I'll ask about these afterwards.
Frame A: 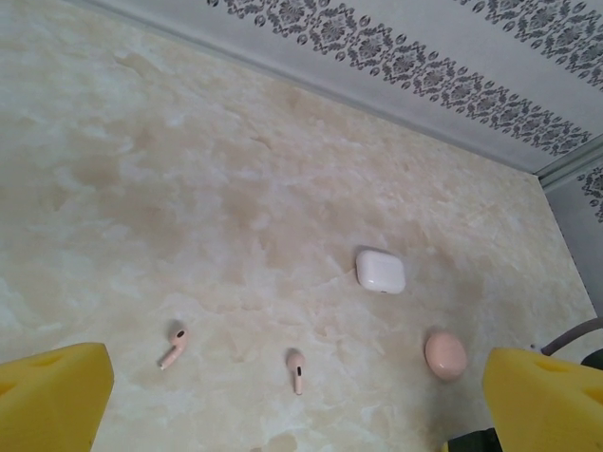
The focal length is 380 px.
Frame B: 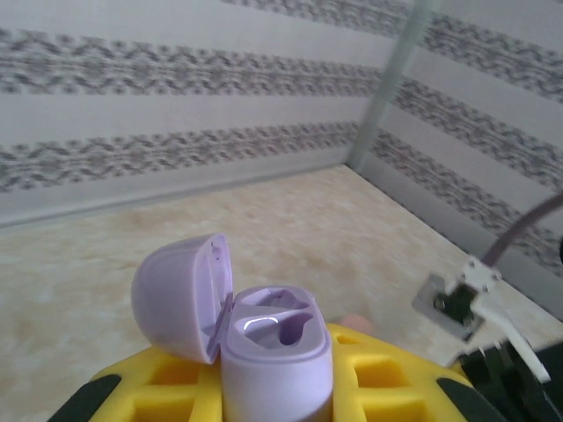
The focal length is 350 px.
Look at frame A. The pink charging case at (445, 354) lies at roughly 15.5 in from the camera.
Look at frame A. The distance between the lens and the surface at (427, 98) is 23.3 in.
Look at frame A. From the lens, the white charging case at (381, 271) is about 15.8 in away.
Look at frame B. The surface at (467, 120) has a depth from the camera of 28.2 in.
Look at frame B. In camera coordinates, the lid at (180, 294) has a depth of 2.4 in.
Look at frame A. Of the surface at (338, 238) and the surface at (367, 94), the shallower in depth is the surface at (338, 238).
